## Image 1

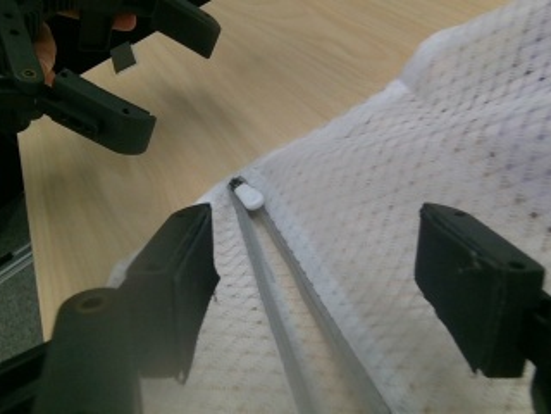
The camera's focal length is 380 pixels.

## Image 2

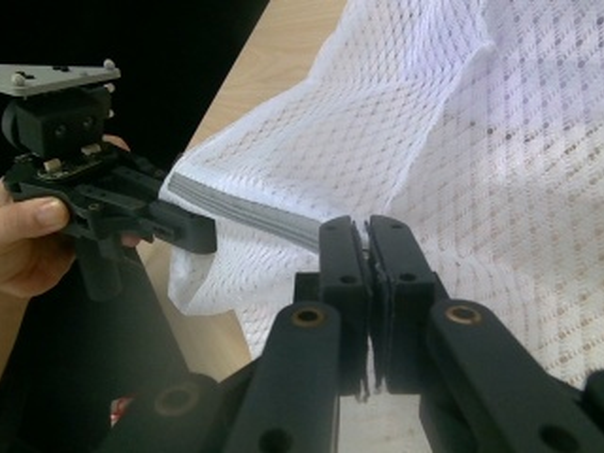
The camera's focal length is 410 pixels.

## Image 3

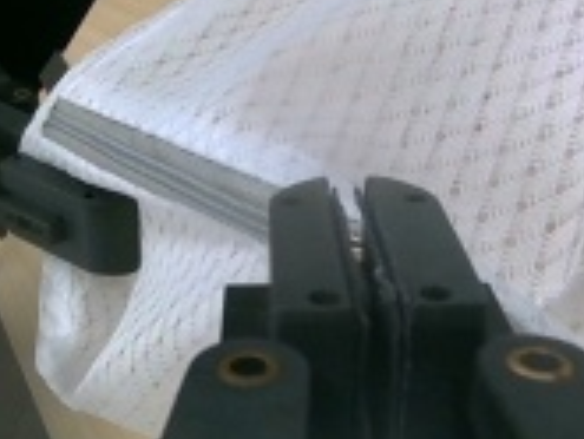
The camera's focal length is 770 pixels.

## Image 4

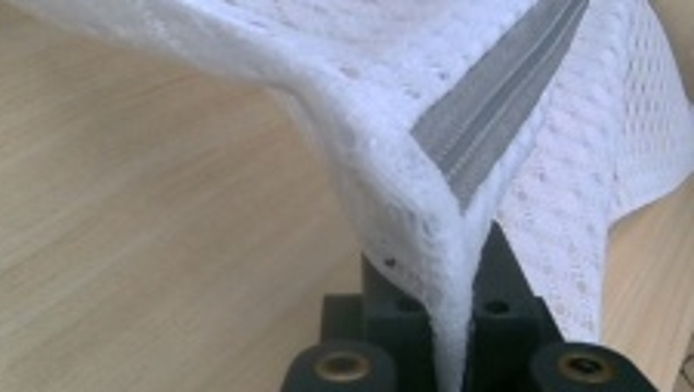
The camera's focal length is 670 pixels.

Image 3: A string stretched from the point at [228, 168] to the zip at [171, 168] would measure 16 millimeters.
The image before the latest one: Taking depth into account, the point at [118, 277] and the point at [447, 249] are 122 millimeters apart.
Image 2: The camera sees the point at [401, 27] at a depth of 211 millimeters.
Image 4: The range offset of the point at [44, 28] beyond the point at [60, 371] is 27 millimeters.
